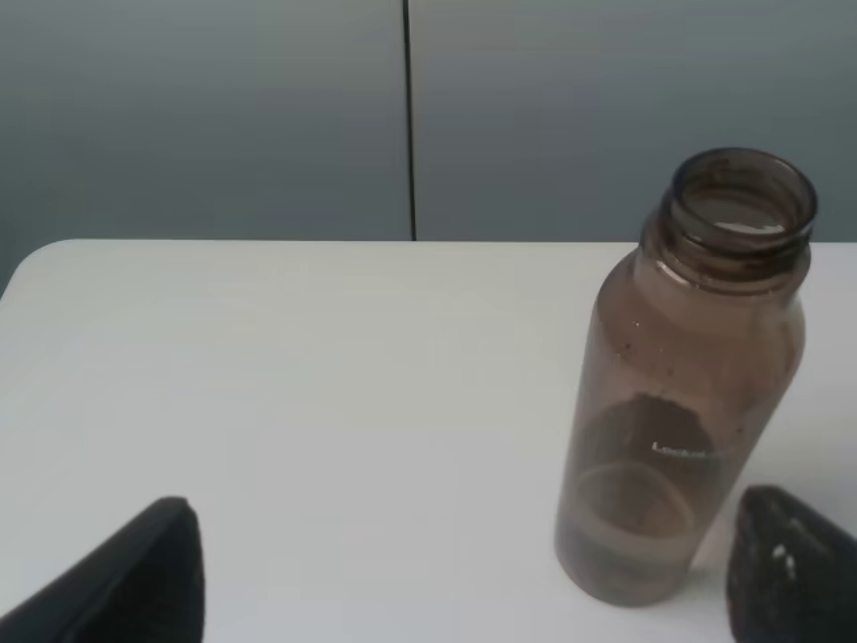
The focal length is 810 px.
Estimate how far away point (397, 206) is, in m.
0.70
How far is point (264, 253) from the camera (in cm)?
52.2
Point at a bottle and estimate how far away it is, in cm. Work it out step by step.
Position in the image: (683, 389)
Edges: (589, 325), (768, 420)
Size in pixels = √((768 - 589)² + (420 - 325)²) = 203 px
Actual size ≈ 6.3 cm
Depth = focal length × actual size / size in pixels = 810 × 6.3 / 203 = 25.1 cm
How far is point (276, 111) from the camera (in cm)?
63.5
